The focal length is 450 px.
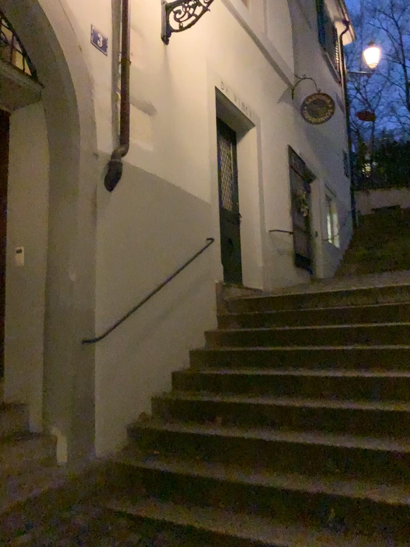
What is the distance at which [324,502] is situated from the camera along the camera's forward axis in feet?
7.95

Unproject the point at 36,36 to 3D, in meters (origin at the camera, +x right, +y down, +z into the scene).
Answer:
(-1.17, -1.61, 3.17)

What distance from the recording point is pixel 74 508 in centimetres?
272

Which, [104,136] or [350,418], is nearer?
[350,418]

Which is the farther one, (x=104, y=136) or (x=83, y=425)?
(x=104, y=136)

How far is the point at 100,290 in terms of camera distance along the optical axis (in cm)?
342

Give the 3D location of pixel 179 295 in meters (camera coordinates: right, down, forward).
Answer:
(-0.23, 0.26, 4.26)

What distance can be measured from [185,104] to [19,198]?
2.10 metres

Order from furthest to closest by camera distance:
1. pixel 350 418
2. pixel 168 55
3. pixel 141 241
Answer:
pixel 168 55, pixel 141 241, pixel 350 418

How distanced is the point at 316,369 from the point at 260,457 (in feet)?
3.30

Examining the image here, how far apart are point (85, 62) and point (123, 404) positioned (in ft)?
8.54

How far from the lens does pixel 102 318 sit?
3.40 metres

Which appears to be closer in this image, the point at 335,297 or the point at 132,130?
the point at 132,130

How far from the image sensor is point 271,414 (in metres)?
3.24

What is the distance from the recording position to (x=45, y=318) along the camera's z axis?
3.25m

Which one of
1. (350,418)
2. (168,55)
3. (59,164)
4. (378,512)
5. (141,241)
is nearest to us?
(378,512)

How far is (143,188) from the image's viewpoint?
3.92 meters

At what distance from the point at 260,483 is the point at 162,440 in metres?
0.95

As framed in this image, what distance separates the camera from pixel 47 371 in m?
3.20

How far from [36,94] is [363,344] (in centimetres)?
324

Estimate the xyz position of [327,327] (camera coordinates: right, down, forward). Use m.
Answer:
(1.13, 0.55, 4.18)

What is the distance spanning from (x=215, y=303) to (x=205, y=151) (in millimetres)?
1665

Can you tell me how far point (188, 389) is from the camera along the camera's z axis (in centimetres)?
386
